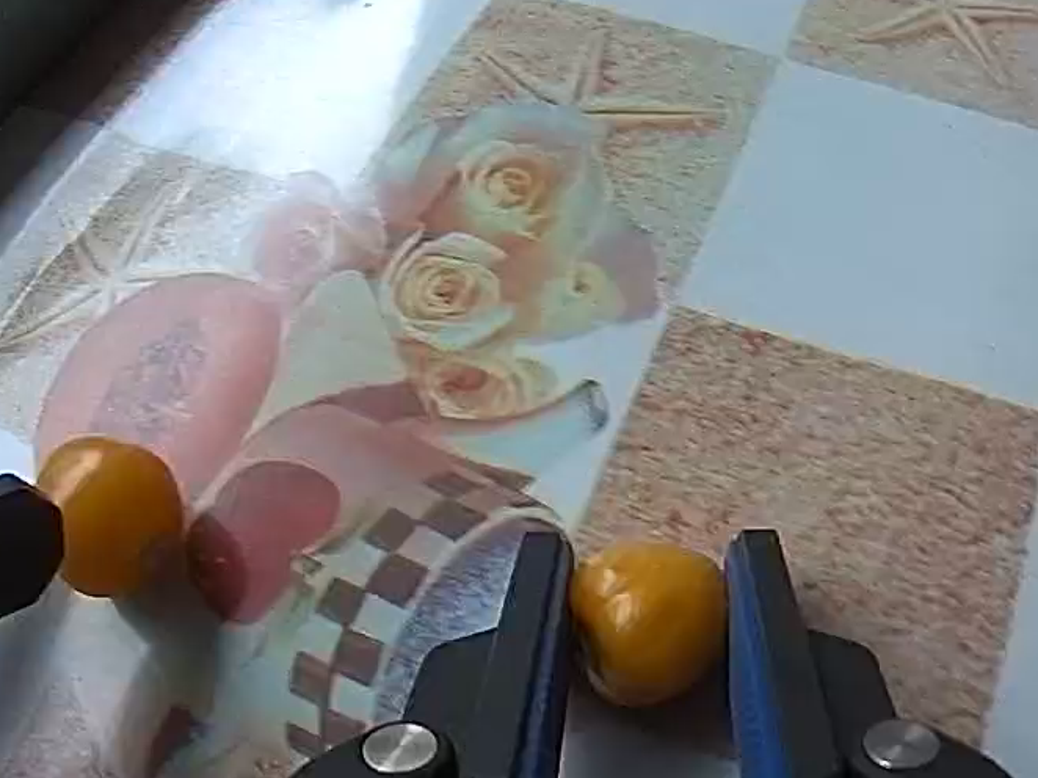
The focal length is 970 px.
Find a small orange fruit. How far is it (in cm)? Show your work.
Pixel: (648, 621)
Edge pixels: (648, 541), (648, 706)
Size in the image = 706 - 541 = 165 px
Actual size ~ 2.0 cm
Distance = focal length * actual size / size in the image = 970 * 2.0 / 165 = 11.8 cm
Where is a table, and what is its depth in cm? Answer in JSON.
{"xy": [982, 258], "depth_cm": 16.1}
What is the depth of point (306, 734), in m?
0.115
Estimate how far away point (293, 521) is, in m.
0.133
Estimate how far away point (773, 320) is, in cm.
15.3
